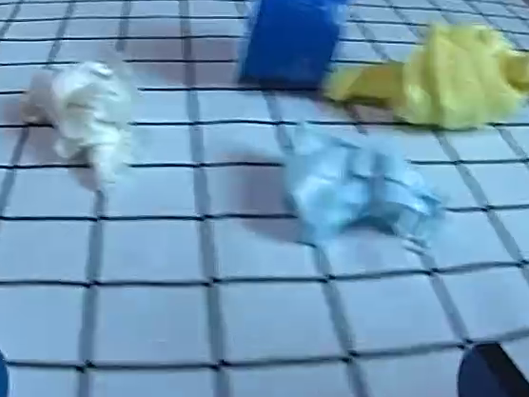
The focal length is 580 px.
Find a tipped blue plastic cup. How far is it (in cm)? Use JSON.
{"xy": [292, 23], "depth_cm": 30.4}
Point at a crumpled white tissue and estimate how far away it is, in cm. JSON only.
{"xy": [85, 109], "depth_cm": 26.9}
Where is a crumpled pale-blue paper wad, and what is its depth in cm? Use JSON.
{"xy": [359, 189], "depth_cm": 24.1}
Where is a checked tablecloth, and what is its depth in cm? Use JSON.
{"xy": [149, 318], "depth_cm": 20.6}
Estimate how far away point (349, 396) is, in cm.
18.2
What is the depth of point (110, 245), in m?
0.235
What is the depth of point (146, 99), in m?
0.333
